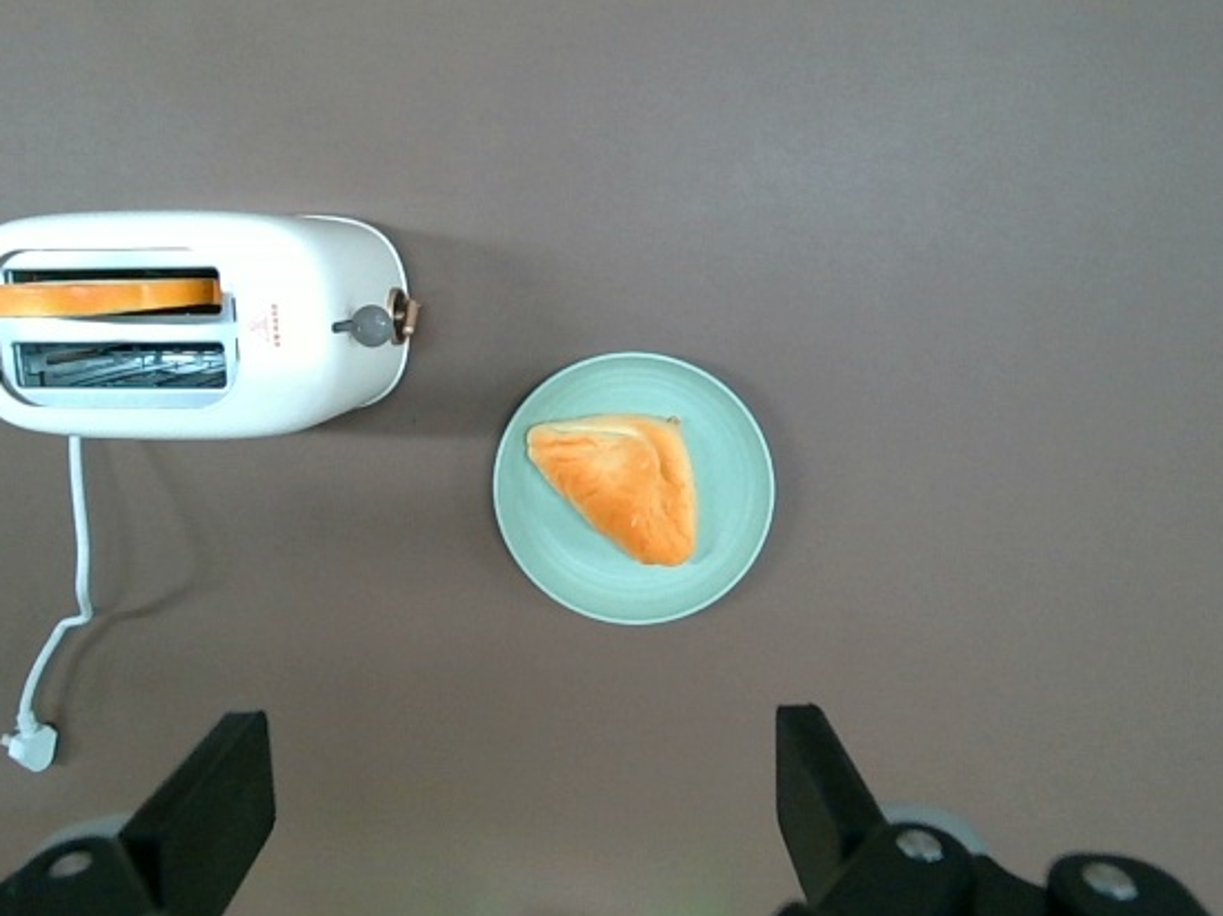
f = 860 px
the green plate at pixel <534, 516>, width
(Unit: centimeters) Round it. 20 centimeters
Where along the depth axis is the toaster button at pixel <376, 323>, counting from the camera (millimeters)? 494 millimeters
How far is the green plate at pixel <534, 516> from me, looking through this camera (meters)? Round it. 0.63 meters
